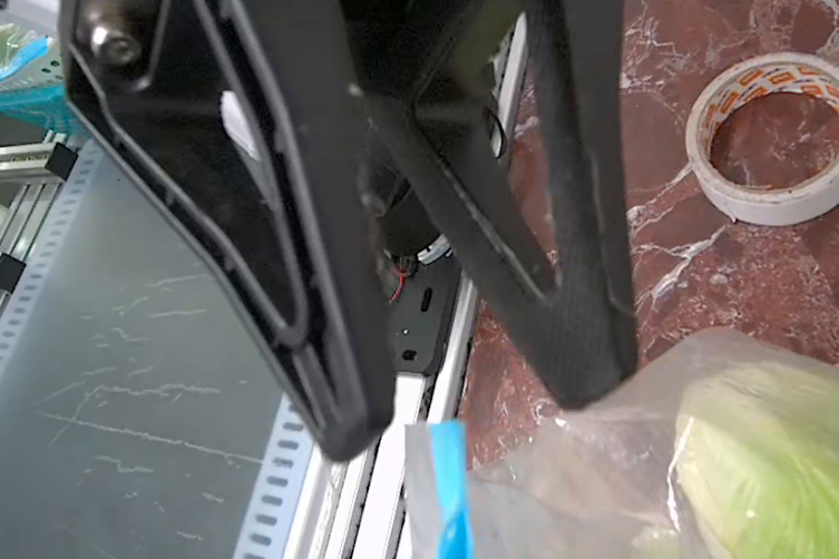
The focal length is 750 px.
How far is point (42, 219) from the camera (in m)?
0.770
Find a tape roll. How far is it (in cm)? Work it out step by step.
Location: (787, 72)
Edge pixels: (770, 53), (785, 225)
Span in the image = sqrt((785 - 770)^2 + (225 - 53)^2) = 173 px
Physical span: about 9.8 cm
Distance from the camera = focal length * physical span / span in the image = 750 * 9.8 / 173 = 42.5 cm
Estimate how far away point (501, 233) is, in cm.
12.6
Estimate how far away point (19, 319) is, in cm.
70.7
